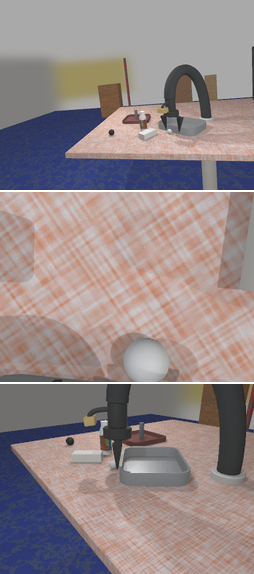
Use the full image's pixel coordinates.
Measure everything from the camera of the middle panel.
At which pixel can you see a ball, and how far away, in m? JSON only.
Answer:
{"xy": [146, 361], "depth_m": 0.117}

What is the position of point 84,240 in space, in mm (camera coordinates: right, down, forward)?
(-27, -29, 136)

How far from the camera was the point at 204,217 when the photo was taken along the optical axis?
0.132 metres

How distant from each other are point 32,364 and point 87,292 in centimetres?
6.2

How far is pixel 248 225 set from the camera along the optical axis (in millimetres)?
132

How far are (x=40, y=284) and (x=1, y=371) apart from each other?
0.220 feet

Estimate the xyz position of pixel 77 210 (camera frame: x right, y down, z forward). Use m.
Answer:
(-0.031, -0.047, 0.134)

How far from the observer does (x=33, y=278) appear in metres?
0.140

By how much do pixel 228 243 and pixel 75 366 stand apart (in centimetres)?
12.7

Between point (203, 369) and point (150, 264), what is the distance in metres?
0.078

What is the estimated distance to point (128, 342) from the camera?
5.63 inches

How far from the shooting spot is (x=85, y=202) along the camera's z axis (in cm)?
13.3

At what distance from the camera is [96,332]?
143mm

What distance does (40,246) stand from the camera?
0.137m

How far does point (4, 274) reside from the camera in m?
0.140
